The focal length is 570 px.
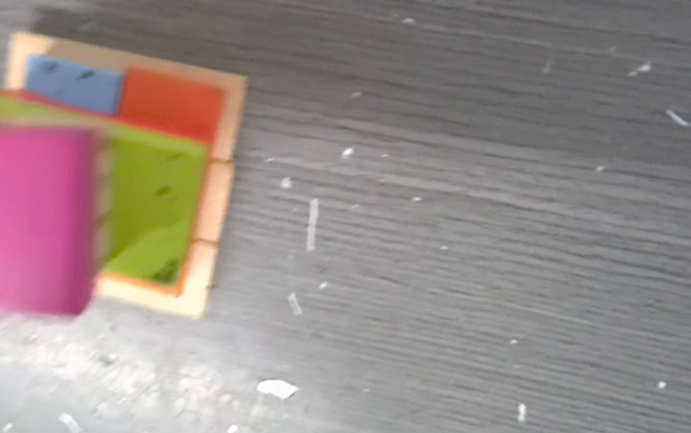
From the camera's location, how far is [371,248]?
0.201m

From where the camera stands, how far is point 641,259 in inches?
8.48

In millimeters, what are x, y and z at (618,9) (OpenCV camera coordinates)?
(74, -56, 197)

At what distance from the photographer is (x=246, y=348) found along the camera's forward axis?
0.202 meters

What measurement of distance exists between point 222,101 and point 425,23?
0.228 feet

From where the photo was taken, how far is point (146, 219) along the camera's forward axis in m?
0.115

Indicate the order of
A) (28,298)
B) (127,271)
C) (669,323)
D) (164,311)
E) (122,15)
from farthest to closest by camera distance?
(669,323) > (164,311) > (122,15) > (127,271) > (28,298)

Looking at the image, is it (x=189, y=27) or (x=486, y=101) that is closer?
(x=189, y=27)

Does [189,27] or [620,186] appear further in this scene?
[620,186]

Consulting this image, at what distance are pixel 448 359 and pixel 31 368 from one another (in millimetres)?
148

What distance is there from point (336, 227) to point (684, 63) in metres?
0.107

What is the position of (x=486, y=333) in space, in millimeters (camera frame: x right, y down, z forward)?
(42, 36, 214)

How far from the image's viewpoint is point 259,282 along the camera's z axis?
198 mm

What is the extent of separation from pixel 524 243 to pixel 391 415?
0.228 feet

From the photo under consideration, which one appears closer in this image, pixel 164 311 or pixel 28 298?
pixel 28 298

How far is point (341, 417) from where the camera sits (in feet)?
0.696

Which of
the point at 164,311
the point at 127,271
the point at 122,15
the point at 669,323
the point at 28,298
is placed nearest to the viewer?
the point at 28,298

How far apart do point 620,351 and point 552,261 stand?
0.036 m

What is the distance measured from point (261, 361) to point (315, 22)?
0.357ft

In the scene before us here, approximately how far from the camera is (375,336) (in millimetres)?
208

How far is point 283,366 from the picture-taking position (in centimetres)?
20.5

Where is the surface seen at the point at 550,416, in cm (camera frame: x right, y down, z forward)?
(6.3, 6.2, 22.3)

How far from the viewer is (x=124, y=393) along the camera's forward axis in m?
0.197
